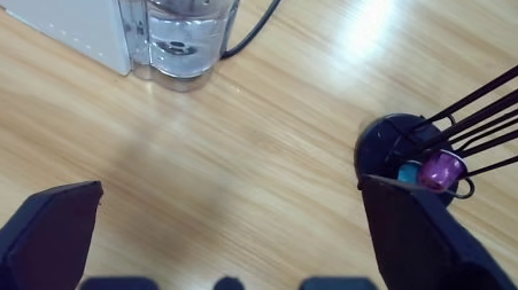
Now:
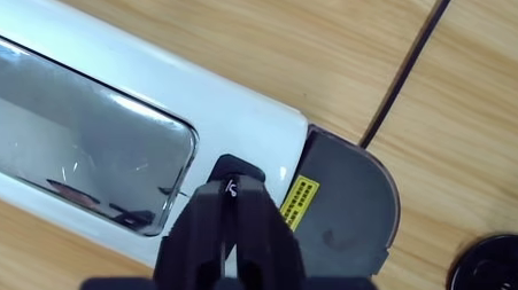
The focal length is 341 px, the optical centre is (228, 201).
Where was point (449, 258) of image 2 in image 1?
[354, 137]
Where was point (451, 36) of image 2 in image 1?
out of view
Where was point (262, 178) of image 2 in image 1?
out of view
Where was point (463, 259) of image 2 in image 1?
[367, 133]
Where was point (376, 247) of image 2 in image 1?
out of view
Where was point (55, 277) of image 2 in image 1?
out of view
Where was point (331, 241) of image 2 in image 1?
out of view
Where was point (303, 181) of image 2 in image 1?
out of view
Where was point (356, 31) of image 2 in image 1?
out of view
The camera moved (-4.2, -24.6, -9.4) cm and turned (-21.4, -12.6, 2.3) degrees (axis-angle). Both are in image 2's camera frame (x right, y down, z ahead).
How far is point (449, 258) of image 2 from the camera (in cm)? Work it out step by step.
In image 1: (354, 137)
Lens distortion: small
With the camera's turn undone = (354, 137) rotated by (21.4, 12.6, -2.3) degrees = (476, -42)
Shift in y = -42 − 258 = -300 px
Pixels from centre = -42 − 201 = -243 px
Depth = (focal length × move down − pixels from centre × move ahead) ÷ shift = (341 × (-24.6) − (-243) × (-9.4)) ÷ (-300) = (-8388.6 − 2284.2) ÷ (-300) = -10672.8 ÷ (-300) = 35.6 cm
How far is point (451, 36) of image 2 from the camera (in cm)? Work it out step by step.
In image 1: out of view, so can't triangulate
Estimated depth ≈ 31.9 cm
